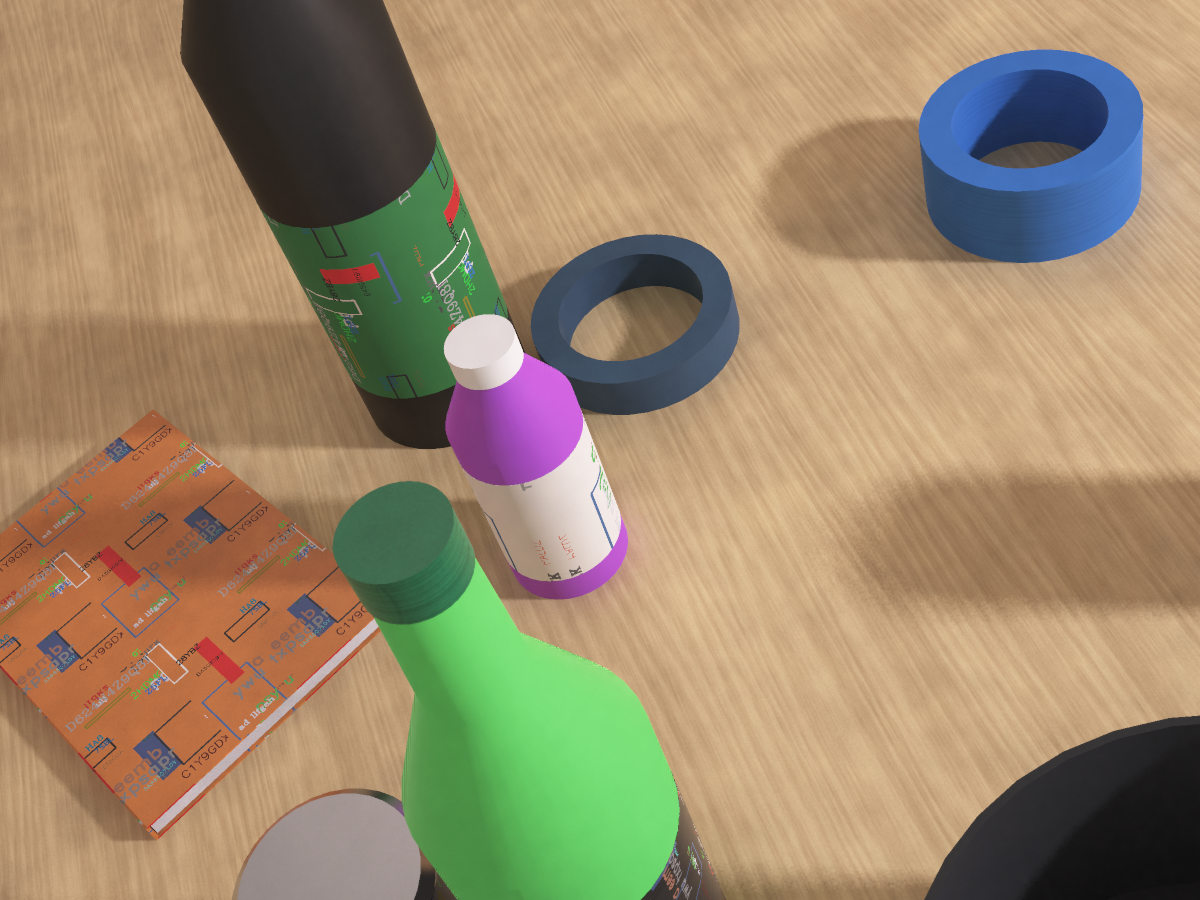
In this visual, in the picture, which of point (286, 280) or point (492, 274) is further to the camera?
point (286, 280)

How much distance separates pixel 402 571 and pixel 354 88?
1.118 ft

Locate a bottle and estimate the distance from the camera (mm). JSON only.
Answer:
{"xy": [531, 462], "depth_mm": 648}

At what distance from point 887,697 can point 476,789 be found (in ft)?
0.919

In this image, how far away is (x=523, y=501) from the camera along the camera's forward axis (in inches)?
26.19

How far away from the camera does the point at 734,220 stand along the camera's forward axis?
2.812 feet

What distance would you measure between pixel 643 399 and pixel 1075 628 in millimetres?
238

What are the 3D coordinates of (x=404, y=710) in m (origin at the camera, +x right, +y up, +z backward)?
(-0.088, -0.117, -0.703)

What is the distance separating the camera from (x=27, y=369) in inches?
36.31

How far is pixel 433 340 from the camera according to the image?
74.6 cm

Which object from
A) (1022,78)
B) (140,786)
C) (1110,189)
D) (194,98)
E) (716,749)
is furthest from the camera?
(194,98)

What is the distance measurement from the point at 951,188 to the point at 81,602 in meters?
0.479

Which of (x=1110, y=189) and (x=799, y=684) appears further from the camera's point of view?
(x=1110, y=189)

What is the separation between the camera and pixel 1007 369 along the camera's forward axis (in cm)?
74.5

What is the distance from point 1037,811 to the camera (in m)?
0.503

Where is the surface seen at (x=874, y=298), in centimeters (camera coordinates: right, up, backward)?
(14.0, 7.7, -79.5)

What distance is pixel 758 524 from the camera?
0.722m

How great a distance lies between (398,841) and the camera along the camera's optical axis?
53.4 centimetres
